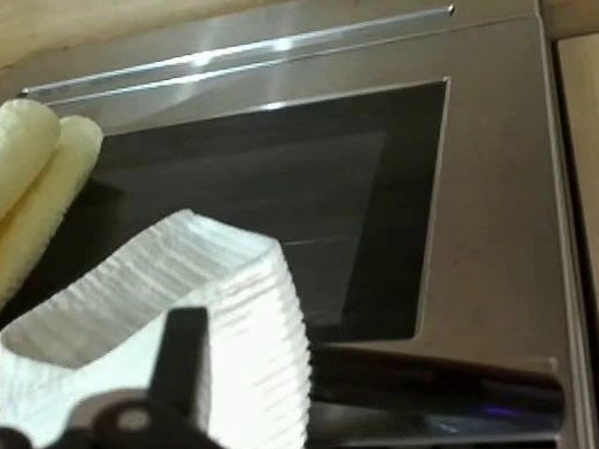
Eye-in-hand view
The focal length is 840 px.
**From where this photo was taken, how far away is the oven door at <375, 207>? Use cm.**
62.4 cm

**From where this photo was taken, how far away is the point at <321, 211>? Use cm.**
64.2 cm

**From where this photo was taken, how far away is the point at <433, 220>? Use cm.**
58.2 cm

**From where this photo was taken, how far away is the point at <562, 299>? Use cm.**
47.9 cm

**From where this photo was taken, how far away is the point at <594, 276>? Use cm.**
64.7 cm

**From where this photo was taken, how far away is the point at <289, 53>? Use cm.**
99.8 cm

